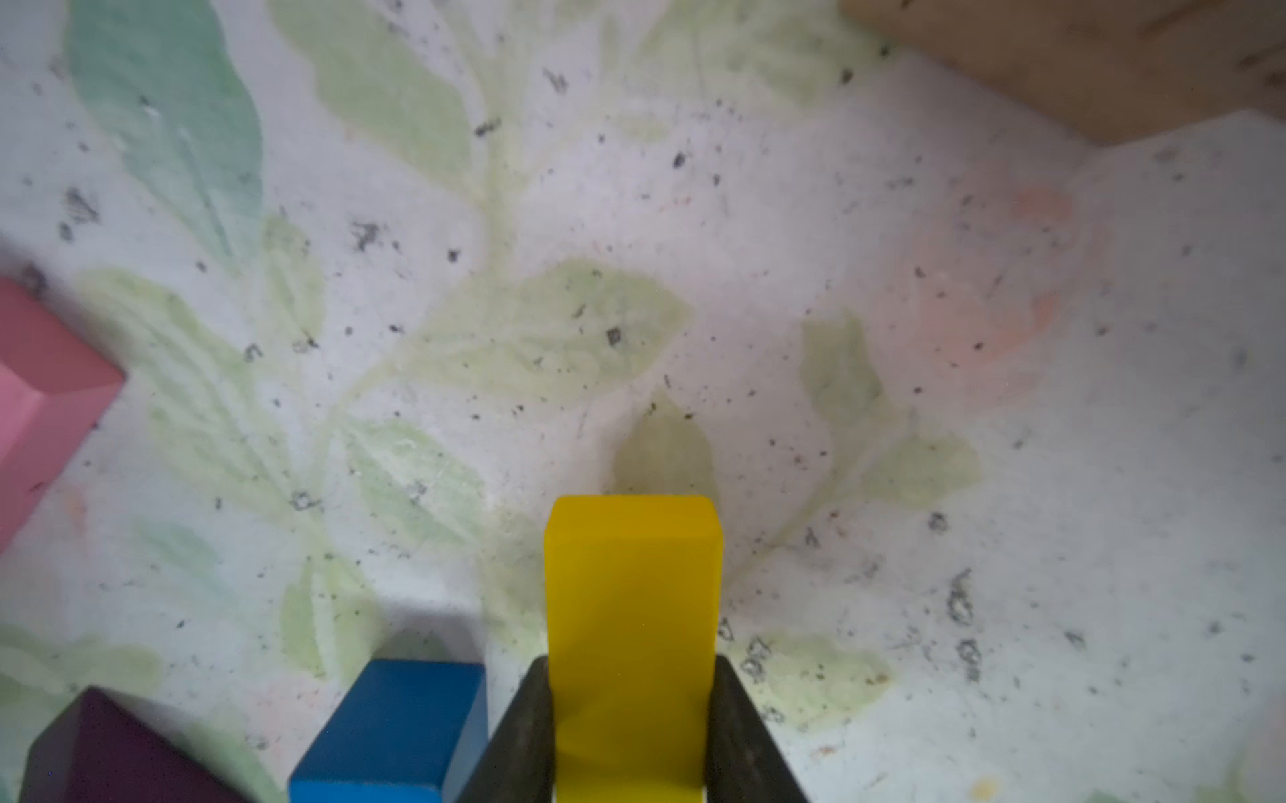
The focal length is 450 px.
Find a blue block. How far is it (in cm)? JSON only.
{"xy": [399, 745], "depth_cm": 9.5}
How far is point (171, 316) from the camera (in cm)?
9.3
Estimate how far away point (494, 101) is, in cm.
8.4
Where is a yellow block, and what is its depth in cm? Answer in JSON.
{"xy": [631, 550], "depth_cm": 7.5}
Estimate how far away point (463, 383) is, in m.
0.097
